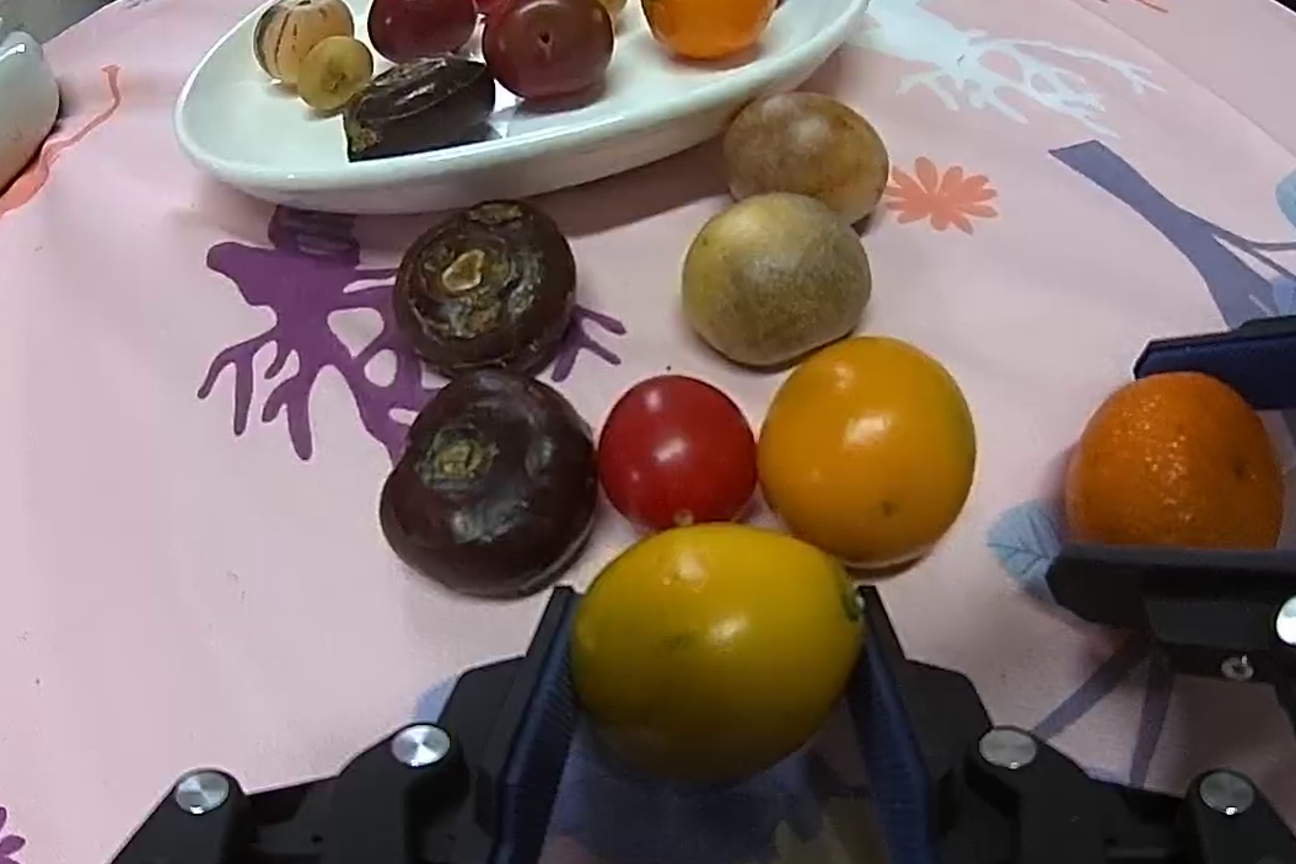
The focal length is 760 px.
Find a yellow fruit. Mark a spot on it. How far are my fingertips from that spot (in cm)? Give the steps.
Where the fingertips would meet: at (710, 608), depth ~ 13.1 cm
Yellow fruit: at (714, 643), depth ~ 9.3 cm
Forward = object depth - fingertip depth = 9.3 - 13.1 = -3.8 cm
Right of the fingertips ~ 0.1 cm
Down from the fingertips ~ -0.5 cm
Total distance = sqrt(forward**2 + right**2 + down**2) = sqrt((-3.8)**2 + 0.1**2 + (-0.5)**2) = 3.8 cm
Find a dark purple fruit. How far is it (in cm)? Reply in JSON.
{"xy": [489, 493], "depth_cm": 12.5}
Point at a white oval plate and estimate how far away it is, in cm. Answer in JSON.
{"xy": [660, 105], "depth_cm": 16.5}
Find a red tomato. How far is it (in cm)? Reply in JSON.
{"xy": [673, 449], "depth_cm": 12.6}
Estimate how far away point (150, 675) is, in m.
0.118
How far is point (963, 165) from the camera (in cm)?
20.7
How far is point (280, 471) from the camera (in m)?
0.148
